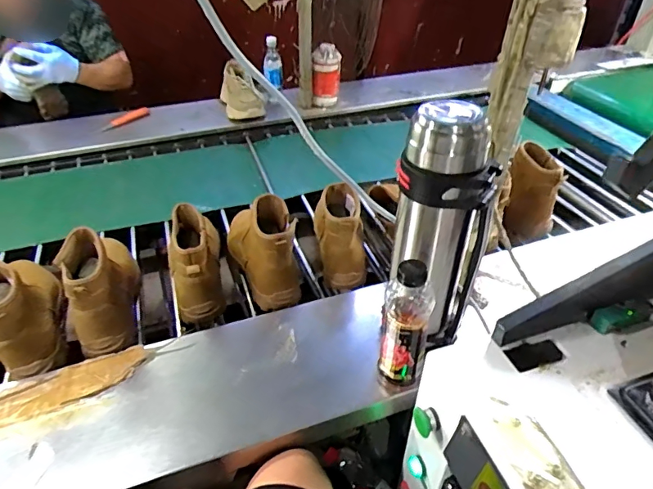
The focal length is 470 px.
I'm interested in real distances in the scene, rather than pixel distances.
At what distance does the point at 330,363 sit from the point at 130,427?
1.001ft

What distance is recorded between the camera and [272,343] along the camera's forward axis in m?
0.783

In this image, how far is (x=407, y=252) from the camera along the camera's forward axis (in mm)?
683

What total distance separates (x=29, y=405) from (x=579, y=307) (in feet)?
2.605

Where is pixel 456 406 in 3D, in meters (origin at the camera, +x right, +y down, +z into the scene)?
(0.156, 0.196, 0.561)

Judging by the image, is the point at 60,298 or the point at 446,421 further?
the point at 60,298

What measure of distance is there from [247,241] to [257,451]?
0.392 meters

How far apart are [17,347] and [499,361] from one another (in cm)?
69.0

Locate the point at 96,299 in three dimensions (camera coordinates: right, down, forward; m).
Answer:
(-0.356, 0.085, 0.719)

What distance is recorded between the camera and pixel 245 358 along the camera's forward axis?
764mm

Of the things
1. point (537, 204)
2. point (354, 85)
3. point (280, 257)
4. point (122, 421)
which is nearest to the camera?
point (122, 421)

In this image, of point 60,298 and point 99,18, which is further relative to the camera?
point 99,18

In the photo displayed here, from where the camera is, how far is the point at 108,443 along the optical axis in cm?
64.9

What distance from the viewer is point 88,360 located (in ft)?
2.425

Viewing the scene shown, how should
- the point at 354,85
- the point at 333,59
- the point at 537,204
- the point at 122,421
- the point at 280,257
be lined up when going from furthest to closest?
1. the point at 354,85
2. the point at 333,59
3. the point at 537,204
4. the point at 280,257
5. the point at 122,421

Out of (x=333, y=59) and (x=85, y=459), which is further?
(x=333, y=59)

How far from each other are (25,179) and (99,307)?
1.834ft

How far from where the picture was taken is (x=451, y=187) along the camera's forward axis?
1.989ft

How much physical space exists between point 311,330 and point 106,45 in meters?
1.242

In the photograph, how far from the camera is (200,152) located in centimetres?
132.8

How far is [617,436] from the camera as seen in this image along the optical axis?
0.509 meters

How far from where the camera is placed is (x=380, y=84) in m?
1.738

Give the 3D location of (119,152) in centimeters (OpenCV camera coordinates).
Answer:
(-55.7, -24.7, 124.9)
